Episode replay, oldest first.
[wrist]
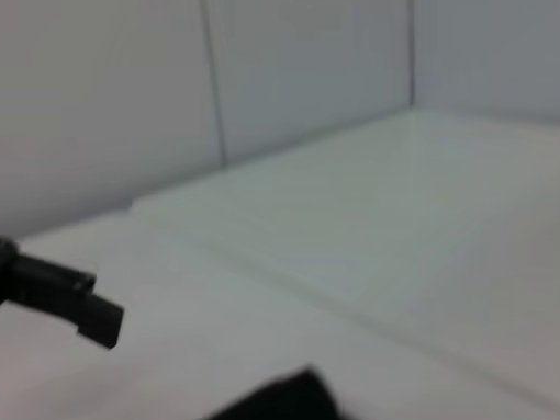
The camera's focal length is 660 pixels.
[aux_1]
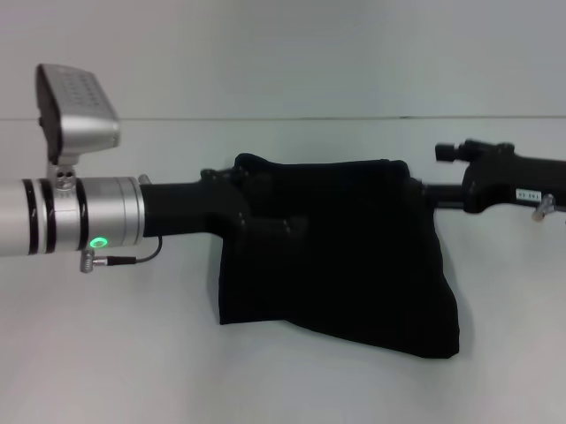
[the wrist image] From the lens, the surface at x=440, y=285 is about 58cm away.
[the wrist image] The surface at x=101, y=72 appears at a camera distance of 81cm.
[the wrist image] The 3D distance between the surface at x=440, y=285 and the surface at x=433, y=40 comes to 58cm.
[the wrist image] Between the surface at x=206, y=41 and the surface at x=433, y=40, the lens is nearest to the surface at x=206, y=41.
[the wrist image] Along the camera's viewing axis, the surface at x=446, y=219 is 72cm out.
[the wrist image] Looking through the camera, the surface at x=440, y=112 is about 110cm away.
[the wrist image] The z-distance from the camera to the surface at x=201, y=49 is 87cm.
